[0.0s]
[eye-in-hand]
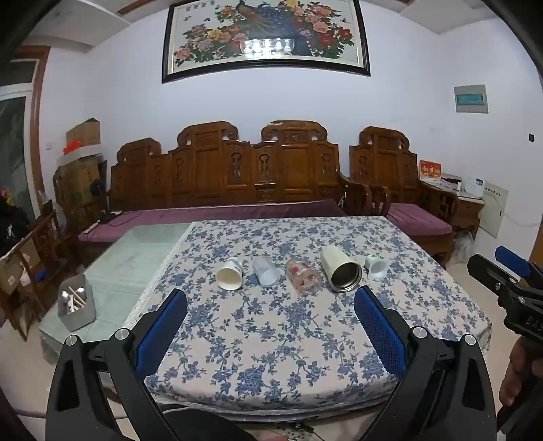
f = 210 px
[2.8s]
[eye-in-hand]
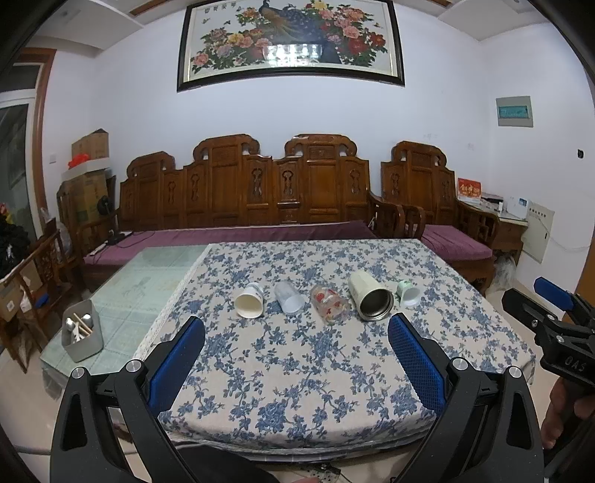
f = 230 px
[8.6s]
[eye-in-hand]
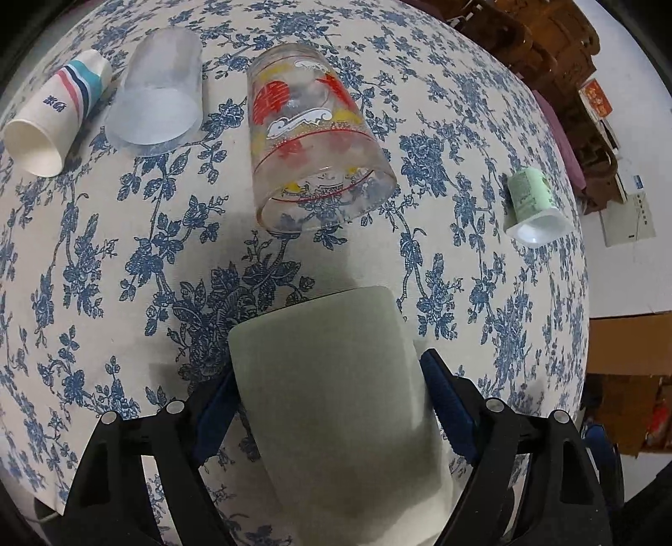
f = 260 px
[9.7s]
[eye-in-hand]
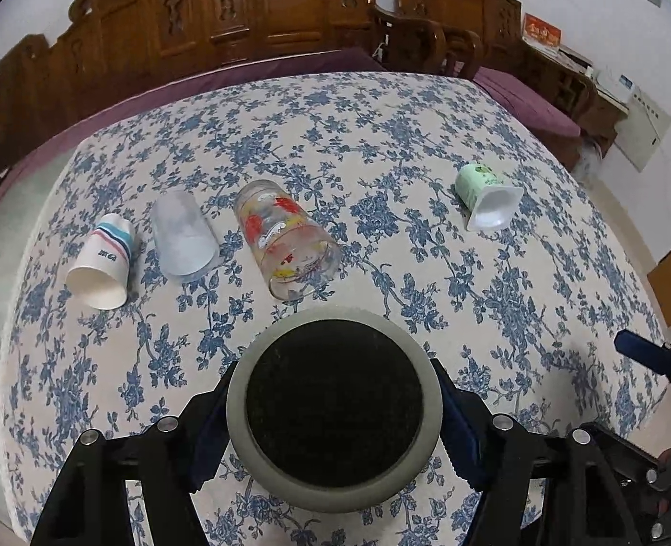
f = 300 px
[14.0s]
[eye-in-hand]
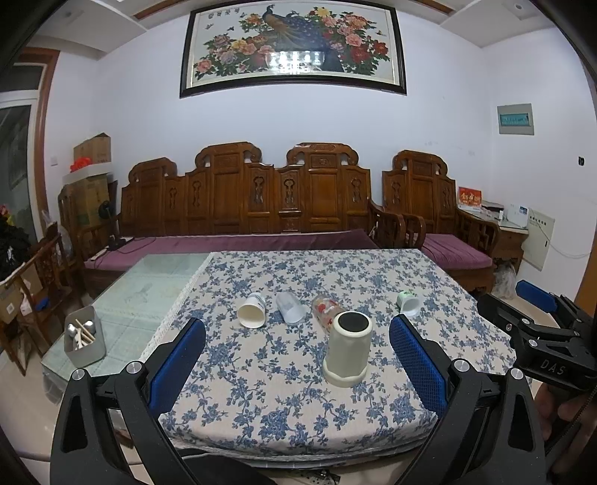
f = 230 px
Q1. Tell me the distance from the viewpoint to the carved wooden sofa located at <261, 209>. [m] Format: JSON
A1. {"answer_m": 1.630}

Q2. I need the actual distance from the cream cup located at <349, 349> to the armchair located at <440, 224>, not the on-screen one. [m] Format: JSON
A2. {"answer_m": 1.717}

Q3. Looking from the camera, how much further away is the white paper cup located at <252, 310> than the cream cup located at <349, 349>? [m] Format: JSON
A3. {"answer_m": 0.190}

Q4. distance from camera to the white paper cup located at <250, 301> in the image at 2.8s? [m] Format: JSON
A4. {"answer_m": 0.533}

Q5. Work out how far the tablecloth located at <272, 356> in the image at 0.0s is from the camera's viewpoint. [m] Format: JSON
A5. {"answer_m": 0.352}

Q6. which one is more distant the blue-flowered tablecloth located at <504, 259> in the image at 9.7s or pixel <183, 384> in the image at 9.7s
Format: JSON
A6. {"answer": "blue-flowered tablecloth located at <504, 259> in the image at 9.7s"}

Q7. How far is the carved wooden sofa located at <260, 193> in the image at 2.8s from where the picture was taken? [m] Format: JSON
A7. {"answer_m": 1.598}

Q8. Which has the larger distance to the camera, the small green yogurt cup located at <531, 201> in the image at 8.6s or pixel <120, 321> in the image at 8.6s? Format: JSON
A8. {"answer": "small green yogurt cup located at <531, 201> in the image at 8.6s"}

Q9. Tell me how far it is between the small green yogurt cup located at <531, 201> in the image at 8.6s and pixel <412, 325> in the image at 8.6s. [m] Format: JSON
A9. {"answer_m": 0.168}

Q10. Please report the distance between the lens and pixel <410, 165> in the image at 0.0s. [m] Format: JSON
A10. {"answer_m": 1.520}

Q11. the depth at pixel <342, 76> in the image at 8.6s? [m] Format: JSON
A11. {"answer_m": 0.167}

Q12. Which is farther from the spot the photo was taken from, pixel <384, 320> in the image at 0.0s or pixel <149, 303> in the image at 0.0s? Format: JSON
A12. {"answer": "pixel <149, 303> in the image at 0.0s"}

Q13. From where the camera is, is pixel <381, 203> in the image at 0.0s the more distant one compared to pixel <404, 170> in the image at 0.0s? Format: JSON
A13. {"answer": false}

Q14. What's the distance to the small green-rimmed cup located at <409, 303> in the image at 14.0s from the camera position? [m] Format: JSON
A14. {"answer_m": 0.563}

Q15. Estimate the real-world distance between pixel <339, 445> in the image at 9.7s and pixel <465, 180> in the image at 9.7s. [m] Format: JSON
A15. {"answer_m": 0.310}

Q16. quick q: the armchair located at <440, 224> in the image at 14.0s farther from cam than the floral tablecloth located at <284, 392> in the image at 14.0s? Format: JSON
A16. {"answer": true}

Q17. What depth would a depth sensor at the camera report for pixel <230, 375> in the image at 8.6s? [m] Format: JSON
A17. {"answer_m": 0.092}

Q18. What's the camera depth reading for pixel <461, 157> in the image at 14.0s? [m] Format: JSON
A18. {"answer_m": 1.511}

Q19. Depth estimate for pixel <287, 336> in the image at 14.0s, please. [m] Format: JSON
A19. {"answer_m": 0.522}

